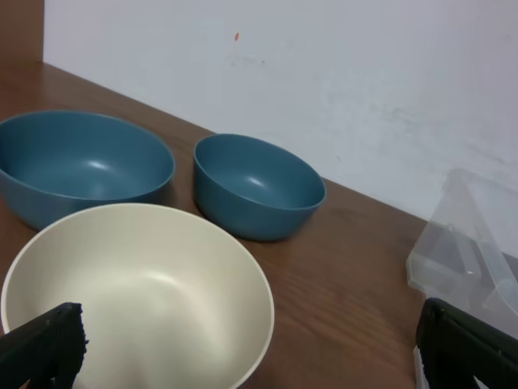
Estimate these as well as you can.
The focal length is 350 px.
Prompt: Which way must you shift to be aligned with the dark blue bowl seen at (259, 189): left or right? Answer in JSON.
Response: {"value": "right"}

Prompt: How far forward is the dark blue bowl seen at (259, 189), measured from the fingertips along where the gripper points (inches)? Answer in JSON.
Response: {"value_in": 14.8}

